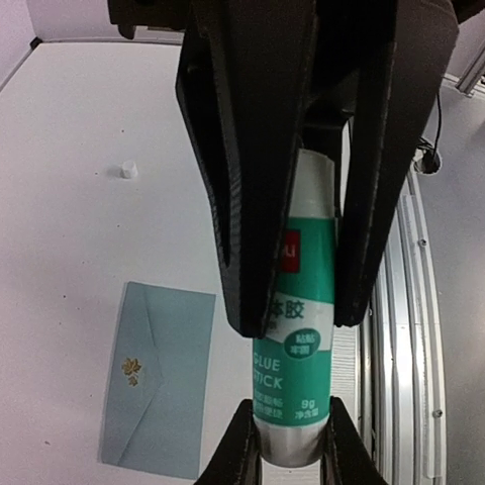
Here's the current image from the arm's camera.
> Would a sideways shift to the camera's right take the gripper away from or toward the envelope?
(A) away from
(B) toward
A
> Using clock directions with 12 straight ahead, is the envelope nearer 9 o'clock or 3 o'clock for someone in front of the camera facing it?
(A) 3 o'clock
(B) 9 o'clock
A
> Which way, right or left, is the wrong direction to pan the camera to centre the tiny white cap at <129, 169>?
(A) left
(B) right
B
